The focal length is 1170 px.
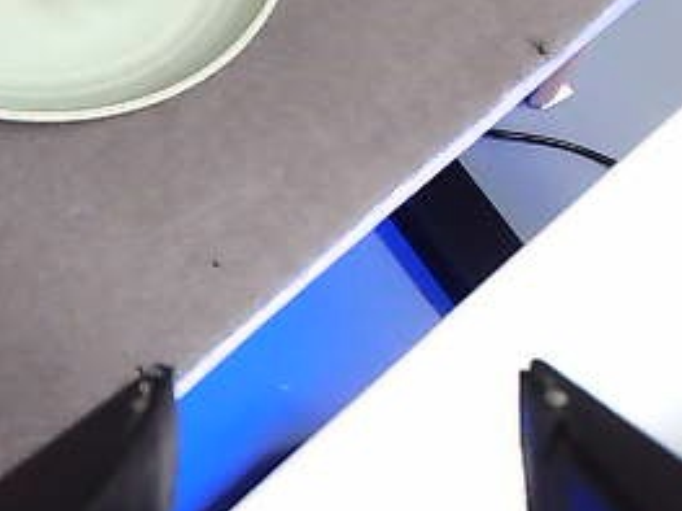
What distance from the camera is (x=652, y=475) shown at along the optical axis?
103mm

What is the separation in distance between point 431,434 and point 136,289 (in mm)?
118

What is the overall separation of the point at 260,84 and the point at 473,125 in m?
0.09

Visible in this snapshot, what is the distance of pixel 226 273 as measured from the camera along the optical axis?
41.5cm

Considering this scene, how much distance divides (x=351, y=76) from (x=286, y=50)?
1.08 inches

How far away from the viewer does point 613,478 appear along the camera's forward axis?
0.335 ft

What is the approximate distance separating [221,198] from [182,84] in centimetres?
4.4

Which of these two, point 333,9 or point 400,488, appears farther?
point 333,9

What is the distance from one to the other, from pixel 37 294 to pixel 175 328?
4.7 centimetres

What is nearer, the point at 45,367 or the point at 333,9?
the point at 45,367

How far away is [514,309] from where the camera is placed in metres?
0.46

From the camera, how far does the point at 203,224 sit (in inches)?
16.55

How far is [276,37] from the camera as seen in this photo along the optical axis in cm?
45.8

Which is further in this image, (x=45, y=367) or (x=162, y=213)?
(x=162, y=213)

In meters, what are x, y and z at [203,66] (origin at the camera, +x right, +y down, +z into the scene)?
(-0.050, -0.069, 0.423)

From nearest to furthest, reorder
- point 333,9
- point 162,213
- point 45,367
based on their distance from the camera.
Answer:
point 45,367
point 162,213
point 333,9

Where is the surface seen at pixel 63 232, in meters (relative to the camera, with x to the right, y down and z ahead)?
(-0.095, -0.008, 0.405)

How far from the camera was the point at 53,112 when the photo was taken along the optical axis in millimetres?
402

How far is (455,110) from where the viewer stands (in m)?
0.47

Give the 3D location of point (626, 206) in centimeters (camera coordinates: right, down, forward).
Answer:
(11.9, -2.1, 48.9)

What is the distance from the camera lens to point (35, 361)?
15.25 inches

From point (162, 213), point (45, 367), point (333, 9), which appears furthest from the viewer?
point (333, 9)

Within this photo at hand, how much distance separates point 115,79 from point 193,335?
9.9 cm
